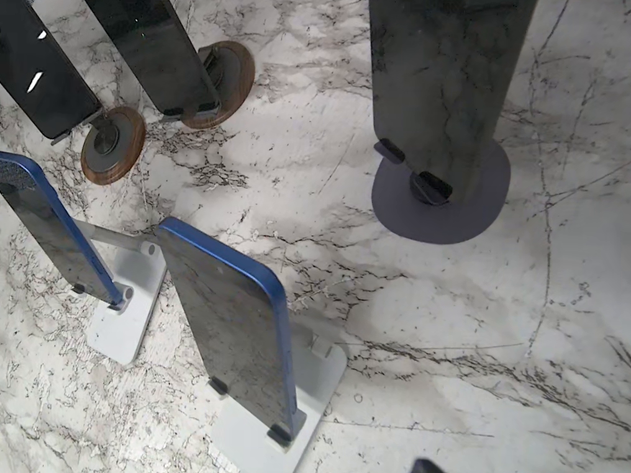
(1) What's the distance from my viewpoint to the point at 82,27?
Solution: It's 21.4 in away.
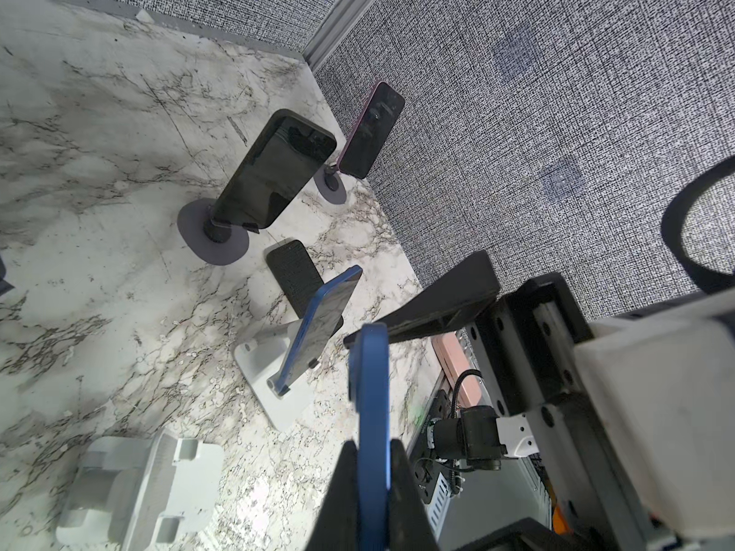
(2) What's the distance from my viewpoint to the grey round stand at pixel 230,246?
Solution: It's 15.6 in away.
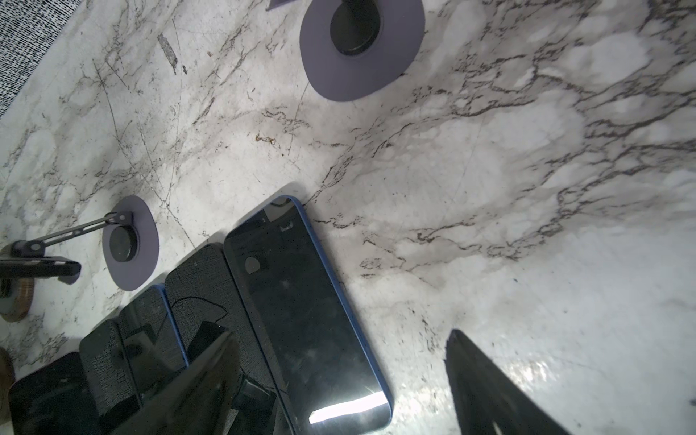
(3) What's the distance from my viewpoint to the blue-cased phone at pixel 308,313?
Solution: It's 6.2 in away.
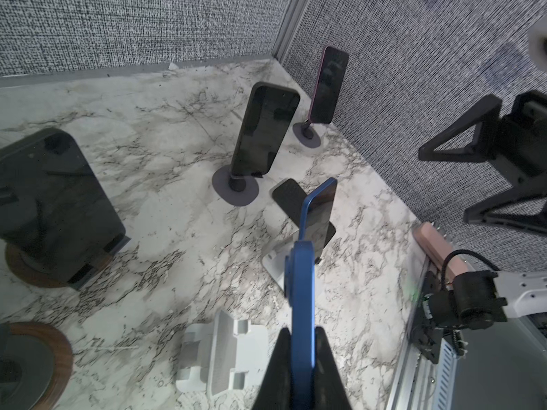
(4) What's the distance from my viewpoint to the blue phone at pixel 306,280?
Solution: It's 3.0 in away.
